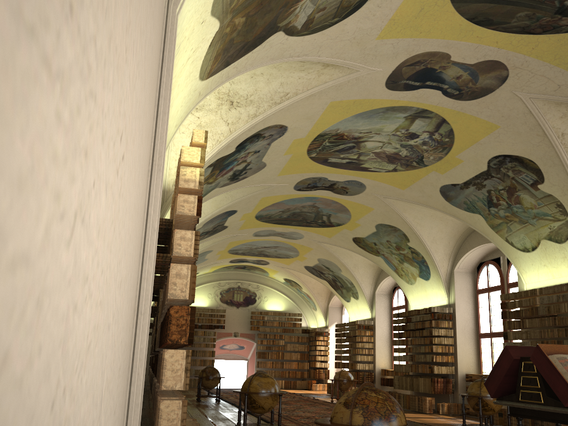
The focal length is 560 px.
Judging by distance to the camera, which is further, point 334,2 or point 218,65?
point 334,2

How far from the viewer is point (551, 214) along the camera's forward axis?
14.9m

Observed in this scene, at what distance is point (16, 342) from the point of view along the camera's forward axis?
46cm

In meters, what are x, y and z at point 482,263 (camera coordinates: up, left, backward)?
(-1.90, -7.54, -21.10)

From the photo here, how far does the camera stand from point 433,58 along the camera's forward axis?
10.9 meters

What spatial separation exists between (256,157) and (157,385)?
634 centimetres

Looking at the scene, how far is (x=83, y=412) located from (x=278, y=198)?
63.1ft

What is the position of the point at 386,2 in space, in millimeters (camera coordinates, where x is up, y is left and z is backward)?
(3264, -1590, -8703)

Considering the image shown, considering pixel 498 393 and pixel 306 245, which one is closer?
pixel 498 393

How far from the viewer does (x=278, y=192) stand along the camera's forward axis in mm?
19425

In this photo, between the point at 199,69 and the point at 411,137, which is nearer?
the point at 199,69

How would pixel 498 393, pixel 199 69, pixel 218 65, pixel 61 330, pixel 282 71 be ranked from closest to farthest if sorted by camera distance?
pixel 61 330
pixel 199 69
pixel 218 65
pixel 498 393
pixel 282 71

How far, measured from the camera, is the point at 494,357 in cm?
1982

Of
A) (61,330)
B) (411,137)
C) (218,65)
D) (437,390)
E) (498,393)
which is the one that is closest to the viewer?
(61,330)

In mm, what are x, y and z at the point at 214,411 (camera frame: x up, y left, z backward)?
(-6624, 2304, -18730)

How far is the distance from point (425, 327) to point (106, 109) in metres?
21.5

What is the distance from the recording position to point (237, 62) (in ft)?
25.9

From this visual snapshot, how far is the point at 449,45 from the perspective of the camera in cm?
1048

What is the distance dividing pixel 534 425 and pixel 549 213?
5552 mm

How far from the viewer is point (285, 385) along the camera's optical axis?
35.1 meters

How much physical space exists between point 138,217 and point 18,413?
8.22ft

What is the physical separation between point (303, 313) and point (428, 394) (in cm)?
1618

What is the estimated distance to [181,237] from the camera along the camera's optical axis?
7.51 metres
